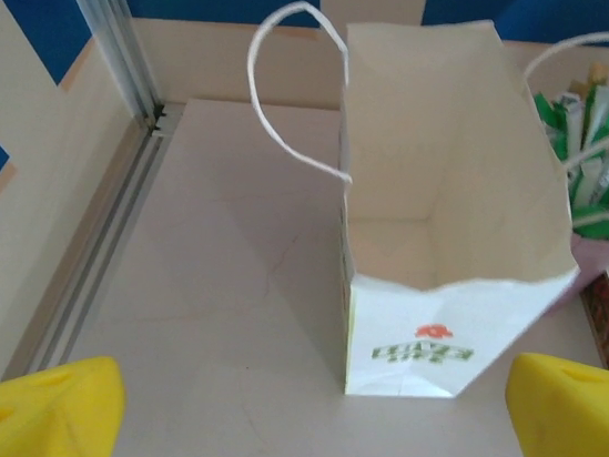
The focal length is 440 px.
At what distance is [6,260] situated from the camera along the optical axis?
45.3 cm

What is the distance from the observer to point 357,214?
53.8cm

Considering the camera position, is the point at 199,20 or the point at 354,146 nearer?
the point at 354,146

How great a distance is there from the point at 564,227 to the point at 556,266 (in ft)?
0.069

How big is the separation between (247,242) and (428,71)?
28.6 centimetres

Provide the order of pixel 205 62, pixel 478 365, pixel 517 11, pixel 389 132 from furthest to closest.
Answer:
pixel 205 62, pixel 517 11, pixel 389 132, pixel 478 365

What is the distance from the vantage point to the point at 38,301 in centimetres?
51.0

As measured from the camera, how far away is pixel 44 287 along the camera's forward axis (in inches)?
20.40

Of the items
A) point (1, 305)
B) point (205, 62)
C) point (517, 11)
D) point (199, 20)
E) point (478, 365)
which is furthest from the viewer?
point (205, 62)

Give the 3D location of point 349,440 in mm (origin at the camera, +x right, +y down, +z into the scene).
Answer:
(43, 198, 411)

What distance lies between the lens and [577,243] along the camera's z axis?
0.348m

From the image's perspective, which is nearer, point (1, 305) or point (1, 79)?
point (1, 79)

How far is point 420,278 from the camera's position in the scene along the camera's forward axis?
0.497 meters

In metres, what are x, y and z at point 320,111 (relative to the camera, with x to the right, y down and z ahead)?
(0.023, -0.174, 0.644)

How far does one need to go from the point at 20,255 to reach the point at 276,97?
1.288ft

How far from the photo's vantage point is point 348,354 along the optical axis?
12.67 inches

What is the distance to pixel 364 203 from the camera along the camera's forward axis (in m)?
0.516

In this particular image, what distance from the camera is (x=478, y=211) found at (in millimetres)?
364

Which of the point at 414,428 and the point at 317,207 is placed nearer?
the point at 414,428

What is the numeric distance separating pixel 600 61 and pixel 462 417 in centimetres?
45.6

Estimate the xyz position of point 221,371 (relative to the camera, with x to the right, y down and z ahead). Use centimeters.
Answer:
(-8.5, 14.5, 44.8)

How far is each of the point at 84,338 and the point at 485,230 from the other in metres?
0.420

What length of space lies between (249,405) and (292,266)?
0.156 metres
